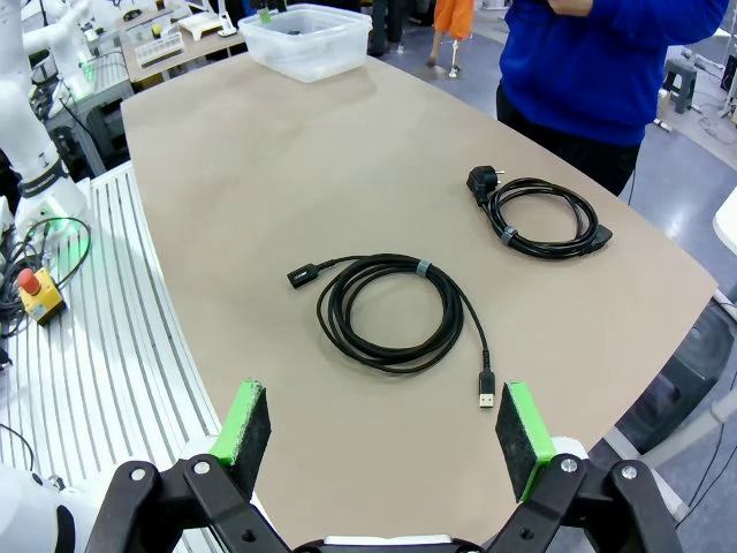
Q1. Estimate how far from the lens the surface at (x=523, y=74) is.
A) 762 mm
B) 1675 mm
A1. A) 762 mm

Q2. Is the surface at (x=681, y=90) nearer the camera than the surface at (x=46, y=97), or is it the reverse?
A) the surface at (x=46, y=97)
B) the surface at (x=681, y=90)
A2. A) the surface at (x=46, y=97)

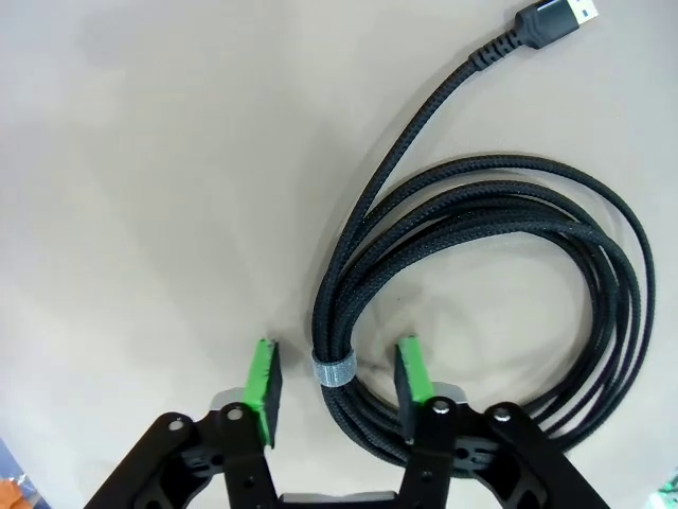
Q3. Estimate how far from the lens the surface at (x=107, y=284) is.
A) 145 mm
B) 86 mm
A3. A) 145 mm

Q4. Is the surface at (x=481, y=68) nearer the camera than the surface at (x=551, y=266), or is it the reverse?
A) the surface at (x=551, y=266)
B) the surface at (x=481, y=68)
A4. B) the surface at (x=481, y=68)

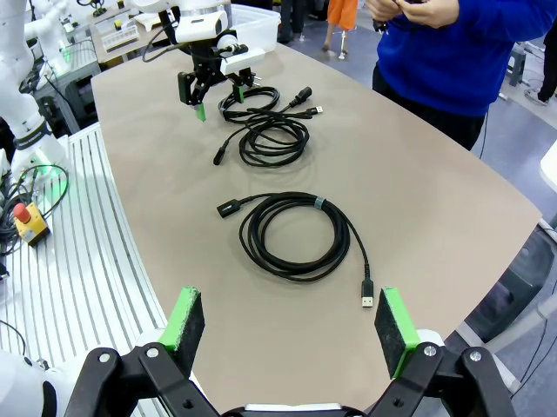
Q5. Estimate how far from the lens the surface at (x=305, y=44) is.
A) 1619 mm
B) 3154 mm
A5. B) 3154 mm

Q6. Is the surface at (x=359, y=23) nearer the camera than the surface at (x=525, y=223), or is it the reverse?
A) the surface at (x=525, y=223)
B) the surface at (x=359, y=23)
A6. A) the surface at (x=525, y=223)

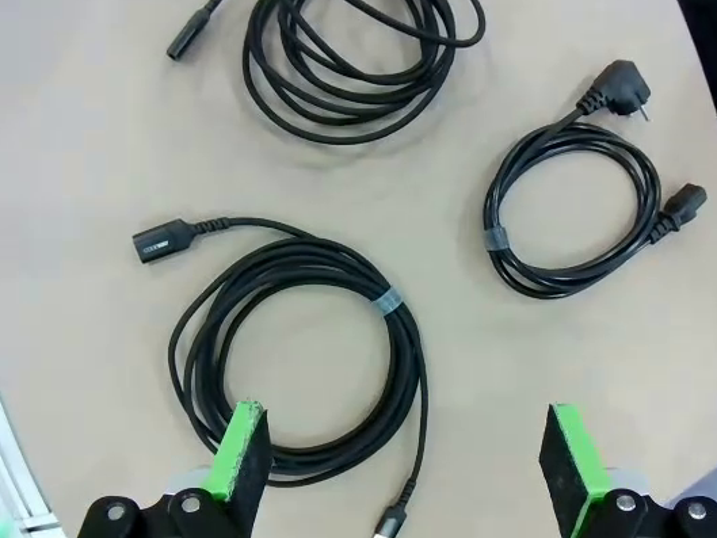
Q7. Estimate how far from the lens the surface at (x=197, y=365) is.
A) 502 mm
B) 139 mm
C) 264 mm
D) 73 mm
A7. C) 264 mm

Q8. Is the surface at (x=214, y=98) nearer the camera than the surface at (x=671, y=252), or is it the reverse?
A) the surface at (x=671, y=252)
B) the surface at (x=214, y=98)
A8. B) the surface at (x=214, y=98)

